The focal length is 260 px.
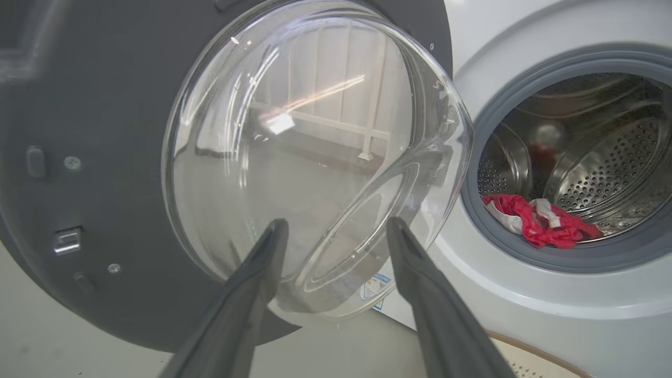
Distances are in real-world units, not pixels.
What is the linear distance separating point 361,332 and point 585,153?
28.24 inches

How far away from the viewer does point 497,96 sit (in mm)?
386

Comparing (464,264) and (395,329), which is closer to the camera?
(464,264)

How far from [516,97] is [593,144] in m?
0.427

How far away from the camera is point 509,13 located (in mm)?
324

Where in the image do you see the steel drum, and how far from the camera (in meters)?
[604,153], 0.596 meters

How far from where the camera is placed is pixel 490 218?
463 millimetres

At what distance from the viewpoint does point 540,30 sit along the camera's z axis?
33.4cm

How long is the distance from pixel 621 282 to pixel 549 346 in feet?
0.568

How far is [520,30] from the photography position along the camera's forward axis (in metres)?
0.342

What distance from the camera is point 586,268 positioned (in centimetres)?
40.4

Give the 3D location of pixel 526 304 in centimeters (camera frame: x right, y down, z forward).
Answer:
(35.0, 18.6, 46.2)

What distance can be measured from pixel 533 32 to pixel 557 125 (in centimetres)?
40.4

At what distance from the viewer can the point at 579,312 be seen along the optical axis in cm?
42.2

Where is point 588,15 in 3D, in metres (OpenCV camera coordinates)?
(0.321, -0.241, 0.302)

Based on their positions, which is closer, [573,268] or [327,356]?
[573,268]

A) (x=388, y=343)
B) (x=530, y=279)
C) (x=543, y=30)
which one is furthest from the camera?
(x=388, y=343)

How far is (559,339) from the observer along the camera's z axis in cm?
44.9
